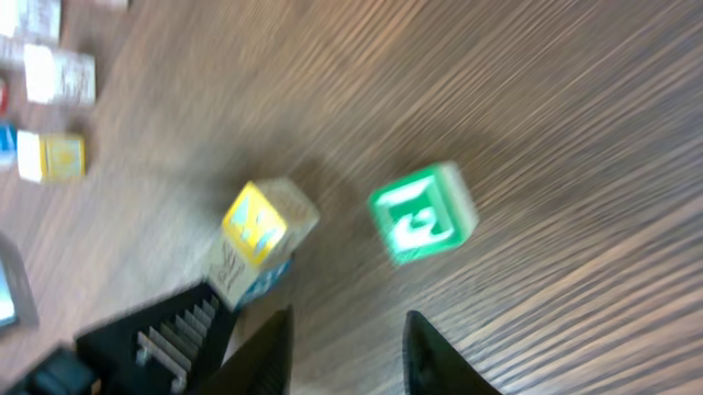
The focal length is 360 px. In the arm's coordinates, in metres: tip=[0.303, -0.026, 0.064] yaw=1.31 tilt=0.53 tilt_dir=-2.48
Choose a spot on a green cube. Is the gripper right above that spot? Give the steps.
Green cube: at (423, 212)
Going straight down, the gripper lands at: (419, 255)
Gap right in the picture ~ 0.009 m
Gap up in the picture ~ 0.025 m
Picture right, in the arm's axes = (cos(yaw), sin(yaw)) = (cos(1.31), sin(1.31)) = (0.258, 0.966)
Picture up, in the arm's axes = (-sin(yaw), cos(yaw)) = (-0.966, 0.258)
Move = gap right * picture right + gap up * picture up = 0.009 * (0.258, 0.966) + 0.025 * (-0.966, 0.258) = (-0.022, 0.015) m
New position = tip + move = (0.303, -0.026) + (-0.022, 0.015) = (0.281, -0.011) m
Distance to move = sqrt((-0.022)**2 + 0.015**2) = 0.027 m
Lined up (within 0.02 m)? 0.027 >= 0.02, so no
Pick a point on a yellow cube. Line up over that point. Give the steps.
Yellow cube: at (49, 154)
Going straight down, the gripper lands at: (419, 255)
Gap right in the picture ~ -0.270 m
Gap up in the picture ~ 0.045 m
Picture right, in the arm's axes = (cos(yaw), sin(yaw)) = (cos(1.31), sin(1.31)) = (0.258, 0.966)
Picture up, in the arm's axes = (-sin(yaw), cos(yaw)) = (-0.966, 0.258)
Move = gap right * picture right + gap up * picture up = -0.270 * (0.258, 0.966) + 0.045 * (-0.966, 0.258) = (-0.113, -0.249) m
New position = tip + move = (0.303, -0.026) + (-0.113, -0.249) = (0.190, -0.275) m
Distance to move = sqrt((-0.113)**2 + (-0.249)**2) = 0.273 m
Lined up before the move (within 0.02 m)? 0.273 >= 0.02, so no
